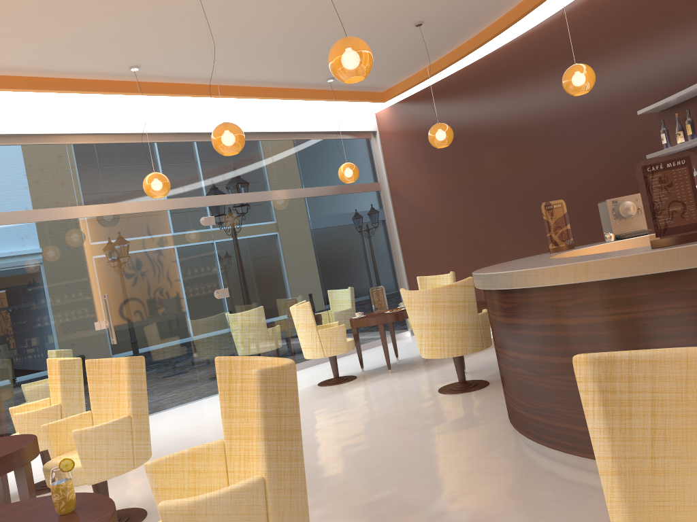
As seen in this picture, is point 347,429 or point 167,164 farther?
point 167,164

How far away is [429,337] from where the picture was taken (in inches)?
212

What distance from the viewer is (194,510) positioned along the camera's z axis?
184cm

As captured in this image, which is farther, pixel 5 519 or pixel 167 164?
pixel 167 164

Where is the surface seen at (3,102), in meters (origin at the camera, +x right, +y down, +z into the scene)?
(-3.86, -1.78, 6.74)

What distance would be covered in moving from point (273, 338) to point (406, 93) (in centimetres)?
439

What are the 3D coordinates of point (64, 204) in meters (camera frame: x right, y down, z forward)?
(-3.33, -0.66, 7.07)

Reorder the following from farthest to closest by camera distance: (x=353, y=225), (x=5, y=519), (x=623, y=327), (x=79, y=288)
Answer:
(x=353, y=225)
(x=79, y=288)
(x=623, y=327)
(x=5, y=519)

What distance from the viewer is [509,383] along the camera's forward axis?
3734mm

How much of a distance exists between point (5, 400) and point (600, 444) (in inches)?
268

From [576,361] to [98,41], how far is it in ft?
20.1

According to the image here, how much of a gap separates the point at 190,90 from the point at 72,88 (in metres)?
1.42

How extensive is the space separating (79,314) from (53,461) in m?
3.61

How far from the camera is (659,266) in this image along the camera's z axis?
266 cm

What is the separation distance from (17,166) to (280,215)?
3.45 m

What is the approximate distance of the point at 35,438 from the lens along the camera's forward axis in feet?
11.2

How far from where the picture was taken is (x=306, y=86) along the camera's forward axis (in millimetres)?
8694

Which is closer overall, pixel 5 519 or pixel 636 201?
pixel 5 519

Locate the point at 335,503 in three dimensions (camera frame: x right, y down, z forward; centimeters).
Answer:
(-7, 136, 338)

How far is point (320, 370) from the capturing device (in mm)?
8300

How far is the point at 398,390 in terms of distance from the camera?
6.05 metres

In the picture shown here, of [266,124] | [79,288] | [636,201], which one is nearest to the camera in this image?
[636,201]

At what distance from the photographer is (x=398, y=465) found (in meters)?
3.82
